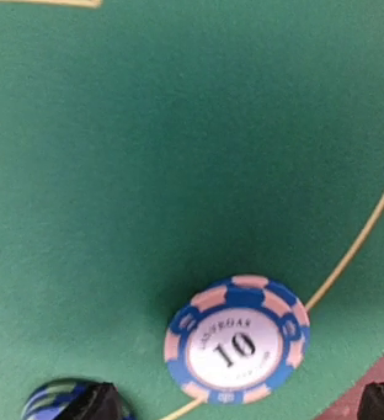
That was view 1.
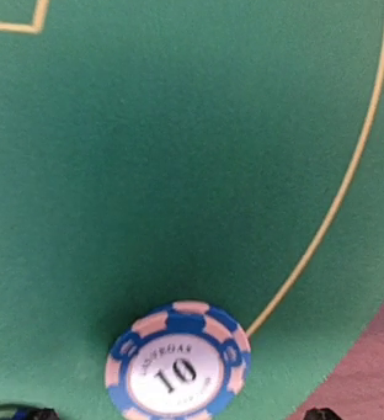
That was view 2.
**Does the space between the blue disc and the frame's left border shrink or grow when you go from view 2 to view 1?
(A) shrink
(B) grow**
(B)

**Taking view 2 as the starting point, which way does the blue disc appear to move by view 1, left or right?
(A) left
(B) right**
(B)

